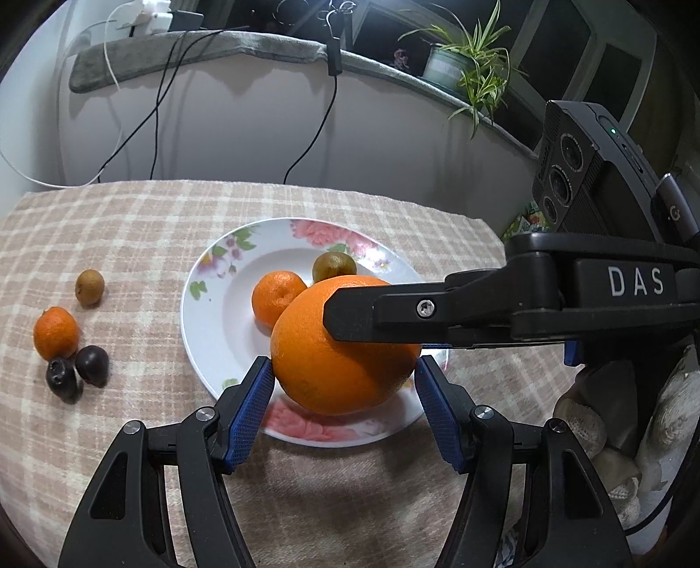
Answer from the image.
Q: does the camera sit more than 90 centimeters from pixel (208, 138)
A: No
Q: please estimate depth for pixel (430, 106)
A: 40.6 centimeters
Q: Distance of pixel (332, 371) from the lens?
A: 9.9 centimeters
Q: Estimate, in the real 3D scene, the distance from pixel (332, 371) to pixel (140, 230).
A: 22.7 centimeters
Q: Which has the lower depth value, pixel (319, 358) or pixel (140, 230)?
A: Pixel (319, 358)
Q: Estimate the true distance between pixel (430, 106) and pixel (208, 138).
A: 40.4 centimeters
Q: How far from the camera would you say pixel (198, 230) is?
A: 21.9 centimeters
